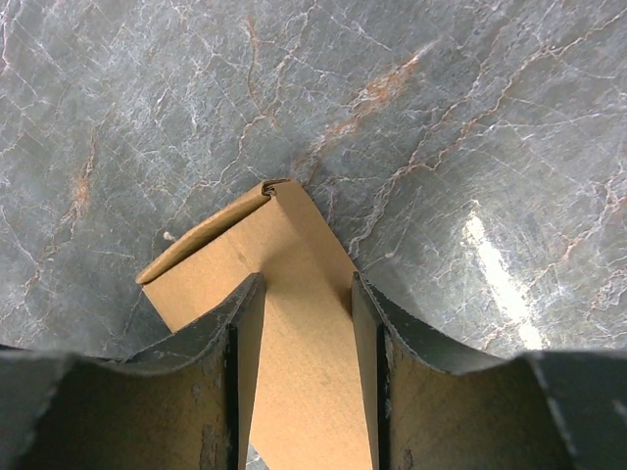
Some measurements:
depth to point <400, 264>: 16.6 centimeters
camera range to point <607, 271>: 14.4 centimeters
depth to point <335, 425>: 15.9 centimeters
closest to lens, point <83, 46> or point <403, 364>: point <403, 364>
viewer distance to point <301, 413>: 16.3 centimeters
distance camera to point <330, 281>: 14.5 centimeters
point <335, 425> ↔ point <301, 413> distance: 1.5 centimeters
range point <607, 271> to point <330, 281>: 10.6 centimeters
